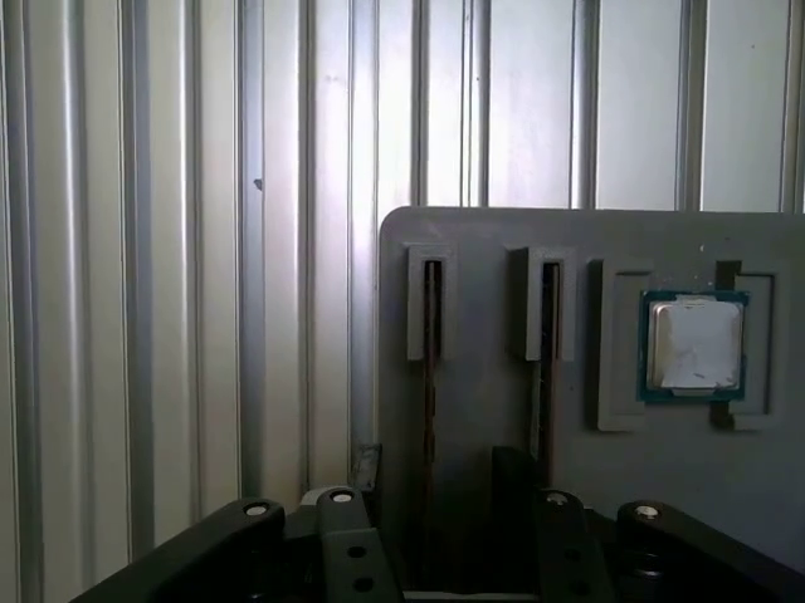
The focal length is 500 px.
### Let me know the depth of the square silver processor chip at (694, 351). I need it in inches.
6

